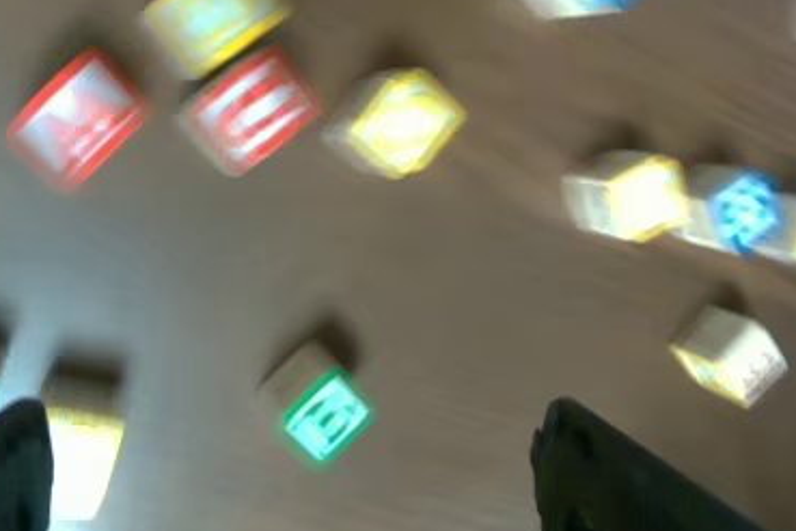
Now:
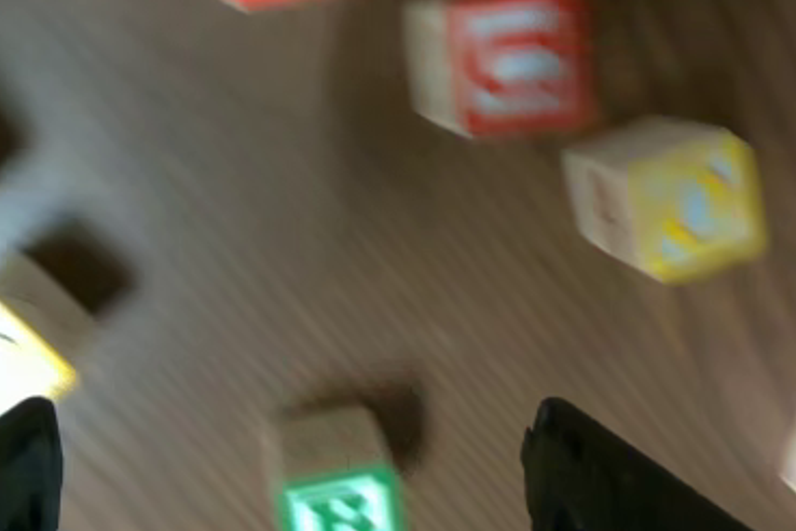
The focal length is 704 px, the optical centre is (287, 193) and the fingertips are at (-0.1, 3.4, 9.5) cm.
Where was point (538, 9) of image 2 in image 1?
[255, 69]
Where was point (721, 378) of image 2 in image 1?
[505, 192]
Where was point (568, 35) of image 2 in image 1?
[281, 70]
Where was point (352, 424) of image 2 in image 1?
[308, 354]
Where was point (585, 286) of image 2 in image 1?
[390, 198]
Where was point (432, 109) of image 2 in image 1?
[225, 167]
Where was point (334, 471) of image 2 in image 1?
[309, 387]
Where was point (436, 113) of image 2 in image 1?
[228, 169]
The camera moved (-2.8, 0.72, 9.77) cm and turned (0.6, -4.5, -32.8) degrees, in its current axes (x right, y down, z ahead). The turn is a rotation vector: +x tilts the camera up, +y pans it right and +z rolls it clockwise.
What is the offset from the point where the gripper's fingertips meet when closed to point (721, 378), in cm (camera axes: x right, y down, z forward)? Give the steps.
Same point in image 1: (505, 192)
Lens distortion: small
Without the rotation = (505, 192) rotated by (-0.6, 4.5, 32.8) degrees = (527, 336)
Shift in x = 527 − 721 = -194 px
Pixels from centre = 527 − 287 = 240 px
Depth = (focal length × move right − pixels from centre × move ahead) ÷ shift = (704 × (-2.8) − 240 × 9.77) ÷ (-194) = (-1971.2 − 2344.8) ÷ (-194) = -4316 ÷ (-194) = 22.2 cm
Right of the camera = (x − centre x) × depth ÷ focal length = (721 − 287) × 22.2 ÷ 704 = 13.7 cm
Down from the camera = (y − centre y) × depth ÷ focal length = (378 − 193) × 22.2 ÷ 704 = 5.8 cm
Offset = (right, down, depth) − fingertips = (13.7, 5.8, 22.2) − (-0.1, 3.4, 9.5) = (13.8, 2.4, 12.7) cm
If I closed now, would that point be between the fingertips? no
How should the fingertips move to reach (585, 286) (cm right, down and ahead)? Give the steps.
Same point in image 1: (390, 198)
Lens distortion: small
Without the rotation = (390, 198) rotated by (-0.6, 4.5, 32.8) degrees = (423, 276)
Shift in x = 423 − 585 = -162 px
Pixels from centre = 423 − 287 = 136 px
Depth = (focal length × move right − pixels from centre × move ahead) ÷ shift = (704 × (-2.8) − 136 × 9.77) ÷ (-162) = (-1971.2 − 1328.72) ÷ (-162) = -3299.92 ÷ (-162) = 20.4 cm
Right of the camera = (x − centre x) × depth ÷ focal length = (585 − 287) × 20.4 ÷ 704 = 8.6 cm
Down from the camera = (y − centre y) × depth ÷ focal length = (286 − 193) × 20.4 ÷ 704 = 2.7 cm
Offset = (right, down, depth) − fingertips = (8.6, 2.7, 20.4) − (-0.1, 3.4, 9.5) = (8.7, -0.7, 10.9) cm
If I closed now, would that point be between the fingertips? no
